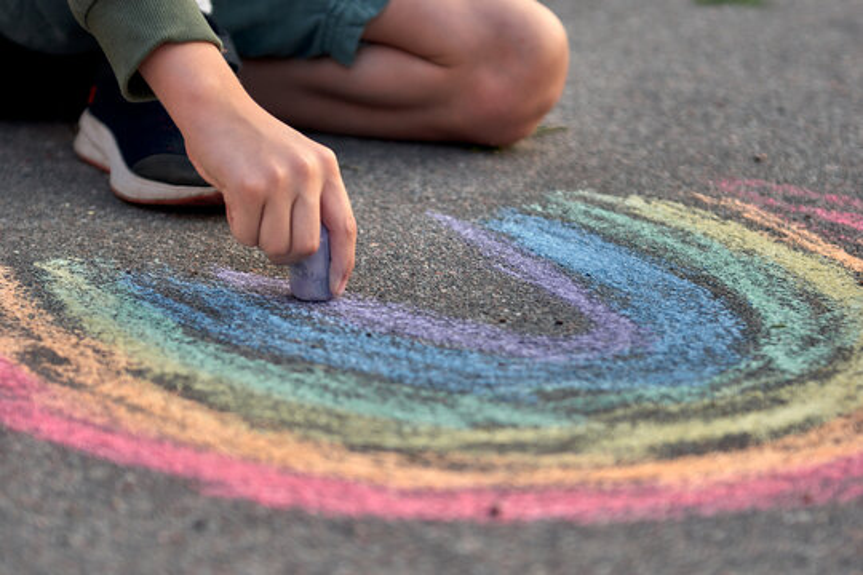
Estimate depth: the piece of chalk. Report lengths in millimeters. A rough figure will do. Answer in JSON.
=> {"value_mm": 915}
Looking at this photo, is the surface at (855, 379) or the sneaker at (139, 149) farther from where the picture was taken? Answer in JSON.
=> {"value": "sneaker at (139, 149)"}
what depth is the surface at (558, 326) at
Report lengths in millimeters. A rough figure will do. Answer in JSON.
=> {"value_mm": 921}
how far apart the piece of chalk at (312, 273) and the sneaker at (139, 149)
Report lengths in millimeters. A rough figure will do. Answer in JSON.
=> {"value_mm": 244}
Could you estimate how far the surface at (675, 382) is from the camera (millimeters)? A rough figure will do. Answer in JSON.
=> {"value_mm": 855}
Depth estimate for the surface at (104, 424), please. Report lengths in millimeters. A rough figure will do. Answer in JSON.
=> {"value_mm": 801}
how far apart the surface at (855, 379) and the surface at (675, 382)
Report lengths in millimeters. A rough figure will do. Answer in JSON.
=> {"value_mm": 108}
